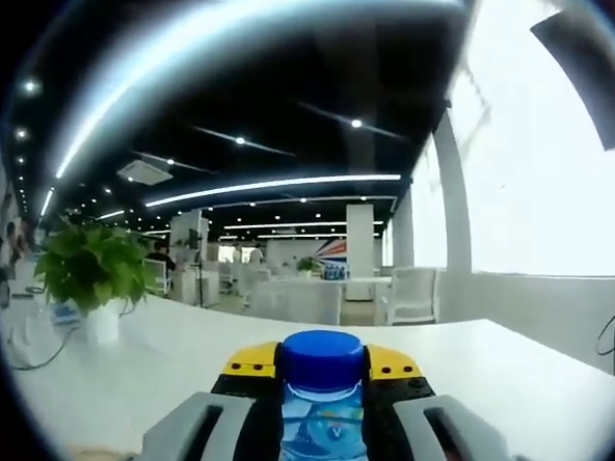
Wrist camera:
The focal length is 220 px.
Question: Please identify which of the spot at pixel (363, 79) and the spot at pixel (395, 113) is nearest the camera.
[1] the spot at pixel (363, 79)
[2] the spot at pixel (395, 113)
Answer: [1]

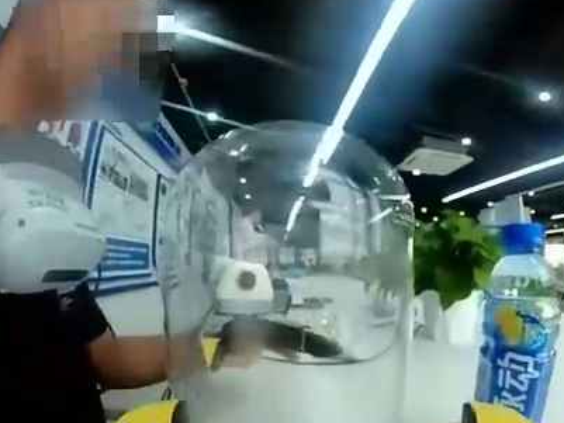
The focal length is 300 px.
Question: Please identify which of the spot at pixel (443, 368) and the spot at pixel (542, 94) is nearest the camera.
[1] the spot at pixel (443, 368)
[2] the spot at pixel (542, 94)
Answer: [1]

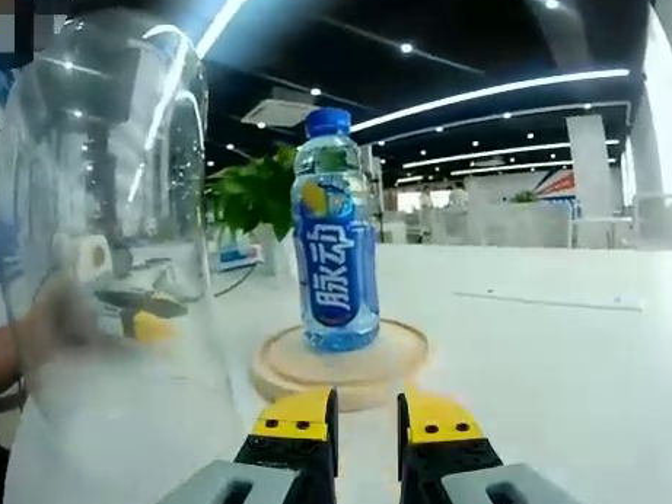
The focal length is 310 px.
Question: Please identify which of the spot at pixel (142, 354) and the spot at pixel (583, 57) is nearest the camera.
[1] the spot at pixel (583, 57)
[2] the spot at pixel (142, 354)
Answer: [2]

